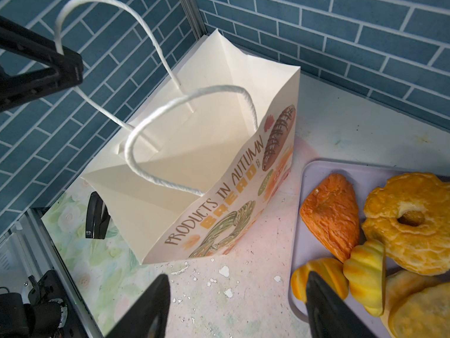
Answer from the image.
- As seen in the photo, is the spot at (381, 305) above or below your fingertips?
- In the photo, the spot at (381, 305) is below the fingertips.
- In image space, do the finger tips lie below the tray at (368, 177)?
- Yes.
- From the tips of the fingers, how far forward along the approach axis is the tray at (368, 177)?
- Still 27.4 centimetres.
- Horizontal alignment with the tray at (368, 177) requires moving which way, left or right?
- Going by the photo, right.
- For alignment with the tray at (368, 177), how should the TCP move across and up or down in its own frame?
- Move 26.3 centimetres right and 10.0 centimetres down.
